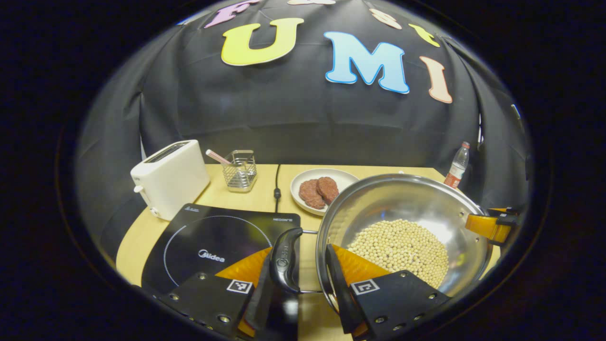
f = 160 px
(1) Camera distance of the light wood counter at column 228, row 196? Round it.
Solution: 42 centimeters
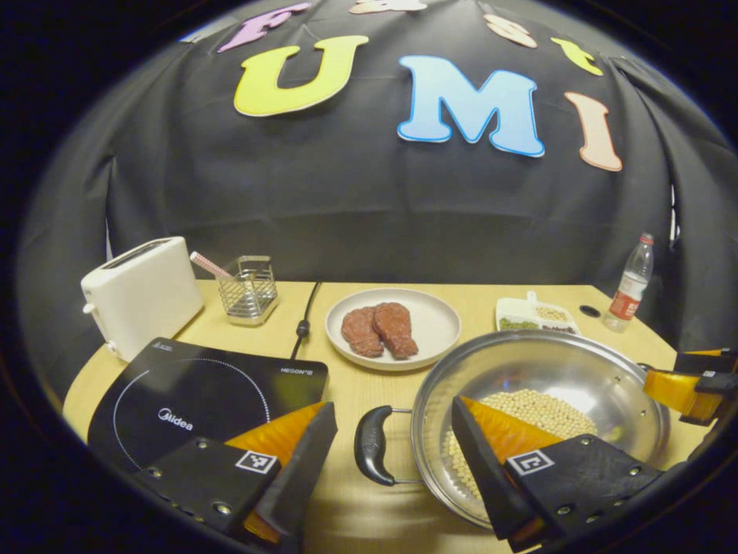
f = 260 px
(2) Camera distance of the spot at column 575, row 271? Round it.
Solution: 58 centimeters
